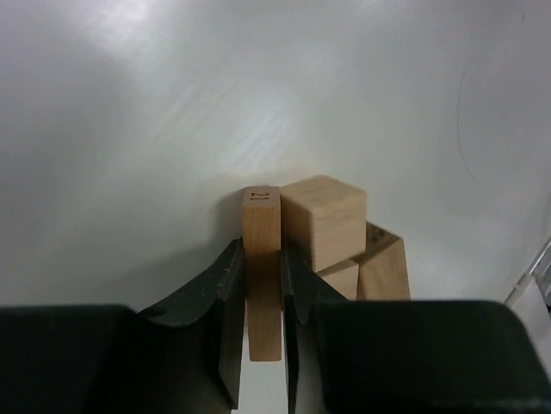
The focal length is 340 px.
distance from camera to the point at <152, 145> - 0.12 m
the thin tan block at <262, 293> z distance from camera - 0.13 m
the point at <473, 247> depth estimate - 0.26 m
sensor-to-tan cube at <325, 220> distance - 0.13 m
